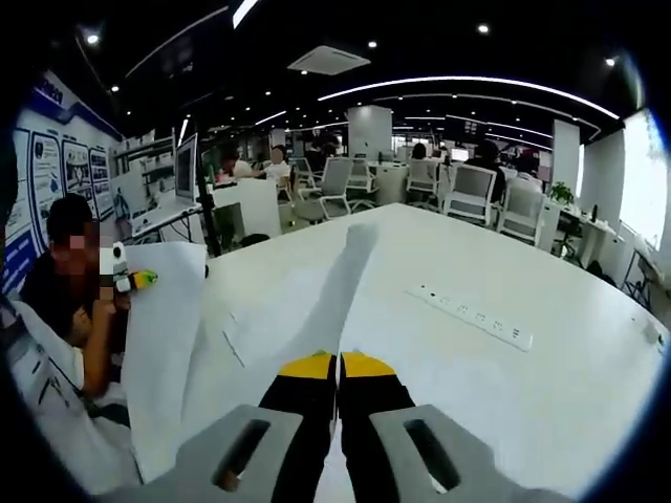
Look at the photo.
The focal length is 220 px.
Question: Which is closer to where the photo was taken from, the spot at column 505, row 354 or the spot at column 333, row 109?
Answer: the spot at column 505, row 354

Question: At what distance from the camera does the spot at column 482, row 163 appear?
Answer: 166 centimeters

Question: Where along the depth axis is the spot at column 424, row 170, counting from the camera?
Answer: 323 centimeters

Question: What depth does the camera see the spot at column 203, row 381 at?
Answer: 24 centimeters

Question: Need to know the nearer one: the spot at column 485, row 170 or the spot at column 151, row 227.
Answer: the spot at column 151, row 227

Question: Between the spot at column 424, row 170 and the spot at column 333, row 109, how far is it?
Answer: 358 centimeters

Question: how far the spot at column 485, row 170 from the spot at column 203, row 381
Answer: 229 centimeters

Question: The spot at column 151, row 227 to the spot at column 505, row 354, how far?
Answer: 92 centimeters

